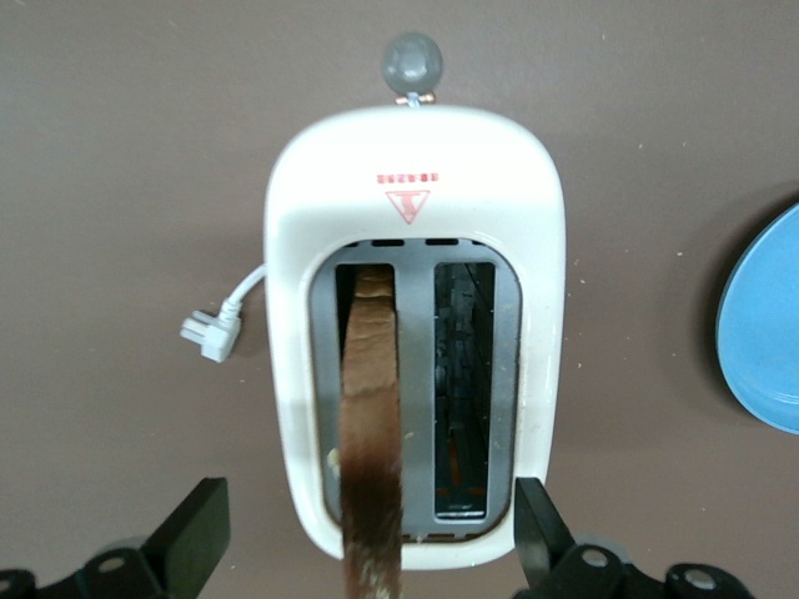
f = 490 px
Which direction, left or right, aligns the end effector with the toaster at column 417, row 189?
right
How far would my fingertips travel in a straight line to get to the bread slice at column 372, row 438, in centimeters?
2.7 centimeters
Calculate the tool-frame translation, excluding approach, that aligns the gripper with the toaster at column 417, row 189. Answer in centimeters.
1.6 centimeters to the right; 10.4 centimeters up
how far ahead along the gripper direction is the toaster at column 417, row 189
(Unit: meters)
0.031 meters
